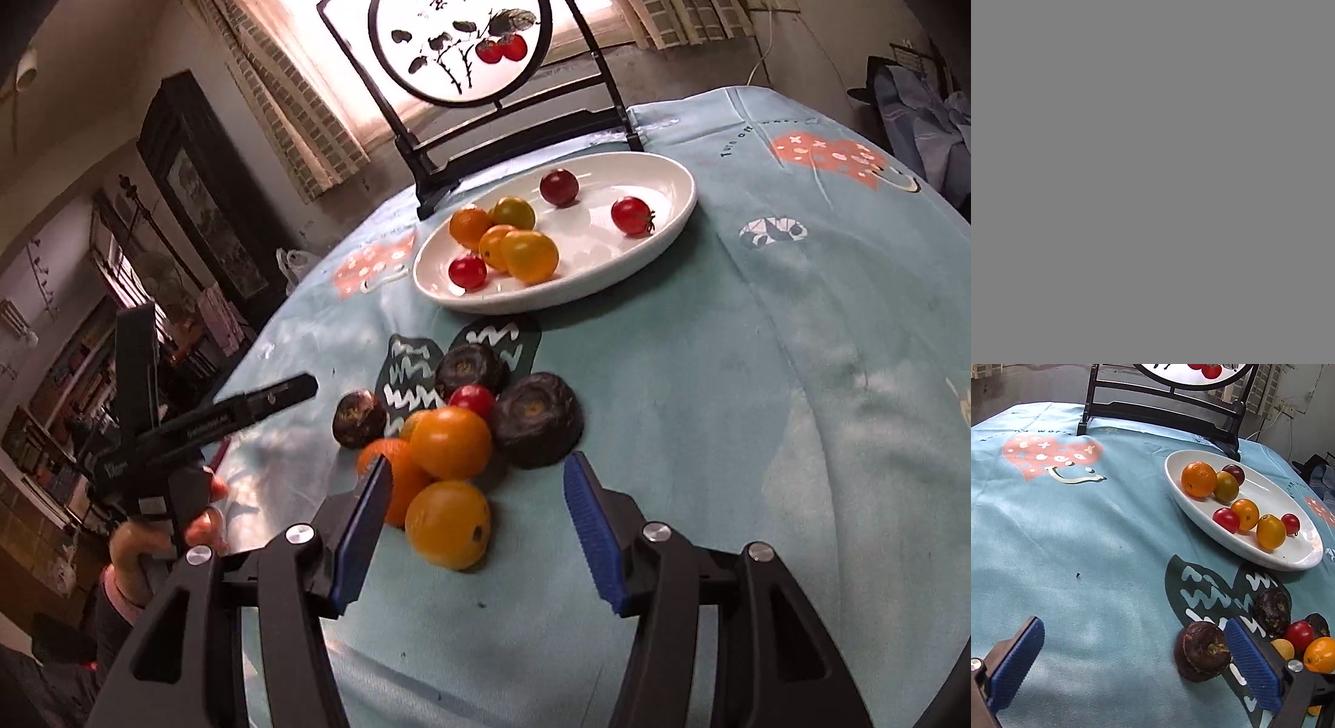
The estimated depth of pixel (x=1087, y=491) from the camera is 9.6 inches.
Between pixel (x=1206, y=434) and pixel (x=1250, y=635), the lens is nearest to pixel (x=1250, y=635).
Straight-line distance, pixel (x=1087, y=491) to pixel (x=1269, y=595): 8.5 inches.
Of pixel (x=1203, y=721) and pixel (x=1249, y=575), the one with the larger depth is pixel (x=1249, y=575).
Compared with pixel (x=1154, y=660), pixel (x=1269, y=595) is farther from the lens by 1.8 inches.
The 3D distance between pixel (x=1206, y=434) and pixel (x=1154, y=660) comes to 19.9 inches.
